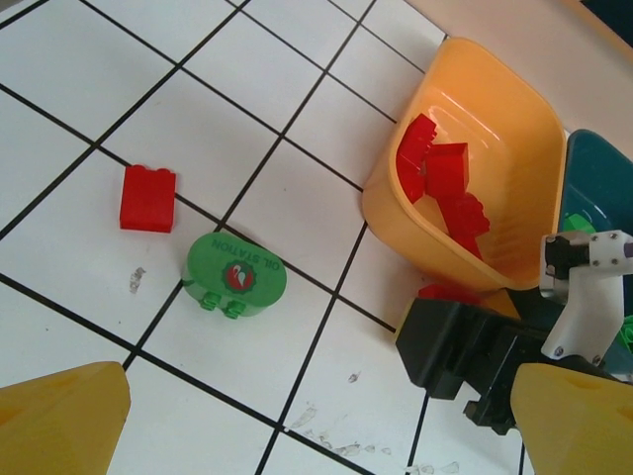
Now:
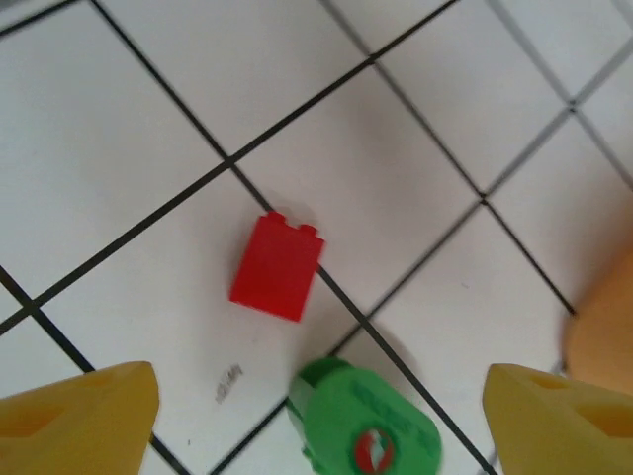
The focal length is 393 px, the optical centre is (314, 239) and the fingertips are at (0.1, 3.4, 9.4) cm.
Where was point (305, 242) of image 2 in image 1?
[163, 177]
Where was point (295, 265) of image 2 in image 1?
[159, 193]
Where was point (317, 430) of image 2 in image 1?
[200, 273]
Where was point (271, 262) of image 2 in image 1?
[142, 194]
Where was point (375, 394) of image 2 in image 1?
[230, 244]
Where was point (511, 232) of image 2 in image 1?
[307, 151]
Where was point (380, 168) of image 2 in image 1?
[204, 129]
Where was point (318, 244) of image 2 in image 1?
[173, 177]
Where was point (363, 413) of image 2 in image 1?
[225, 256]
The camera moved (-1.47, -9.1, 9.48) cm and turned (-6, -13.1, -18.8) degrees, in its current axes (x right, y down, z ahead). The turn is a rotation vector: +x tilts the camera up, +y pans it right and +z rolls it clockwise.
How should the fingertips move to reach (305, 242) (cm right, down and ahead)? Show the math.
Match in image 1: (163, 177)
Lens distortion: small
Without the rotation = (163, 177) rotated by (6, 13.1, 18.8) degrees = (289, 109)
Shift in y = 109 - 242 = -133 px
Pixels from centre = 109 - 239 = -130 px
Depth = (focal length * move down - pixels from centre * move ahead) / shift = (393 * (-9.1) - (-130) * 9.48) / (-133) = (-3576.3 - (-1232.4)) / (-133) = -2343.9 / (-133) = 17.6 cm
Right of the camera = (x - centre x) * depth / focal length = (305 - 314) * 17.6 / 393 = -0.4 cm
Down from the camera = (y - centre y) * depth / focal length = (242 - 239) * 17.6 / 393 = 0.1 cm
From the fingertips = (right, down, depth) - fingertips = (-0.4, 0.1, 17.6) - (0.1, 3.4, 9.4) = (-0.5, -3.3, 8.2) cm
Is that point where the fingertips would close? no
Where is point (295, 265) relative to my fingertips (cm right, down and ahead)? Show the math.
Match in image 1: (159, 193)
Lens distortion: small
Without the rotation = (159, 193) rotated by (6, 13.1, 18.8) degrees = (280, 123)
Shift in y = 123 - 265 = -142 px
Pixels from centre = 123 - 239 = -116 px
Depth = (focal length * move down - pixels from centre * move ahead) / shift = (393 * (-9.1) - (-116) * 9.48) / (-142) = (-3576.3 - (-1099.68)) / (-142) = -2476.62 / (-142) = 17.4 cm
Right of the camera = (x - centre x) * depth / focal length = (295 - 314) * 17.4 / 393 = -0.8 cm
Down from the camera = (y - centre y) * depth / focal length = (265 - 239) * 17.4 / 393 = 1.2 cm
From the fingertips = (right, down, depth) - fingertips = (-0.8, 1.2, 17.4) - (0.1, 3.4, 9.4) = (-0.9, -2.2, 8.0) cm
Is that point where the fingertips would close? no
